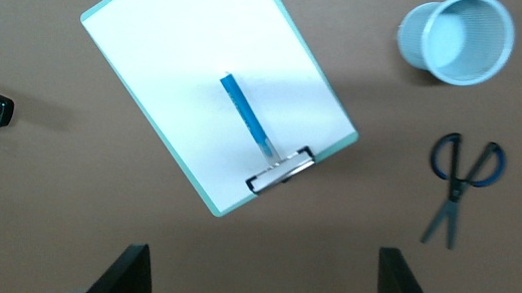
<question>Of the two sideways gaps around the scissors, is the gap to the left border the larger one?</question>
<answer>yes</answer>
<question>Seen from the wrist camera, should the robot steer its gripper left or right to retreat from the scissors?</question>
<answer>left</answer>
